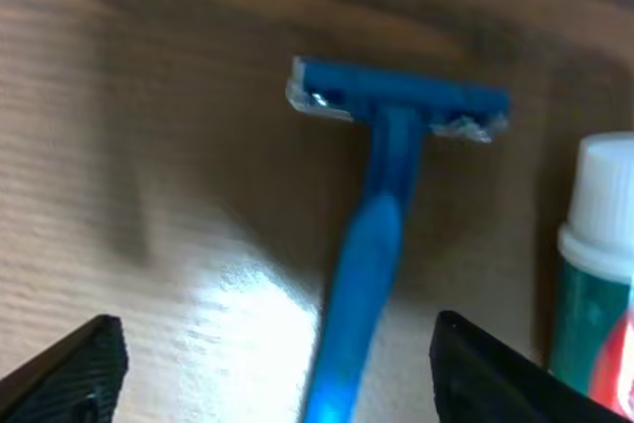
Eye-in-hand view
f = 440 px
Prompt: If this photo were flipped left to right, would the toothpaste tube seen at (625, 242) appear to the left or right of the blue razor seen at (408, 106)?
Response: left

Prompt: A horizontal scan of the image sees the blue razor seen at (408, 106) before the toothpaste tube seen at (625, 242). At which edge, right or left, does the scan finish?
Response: right

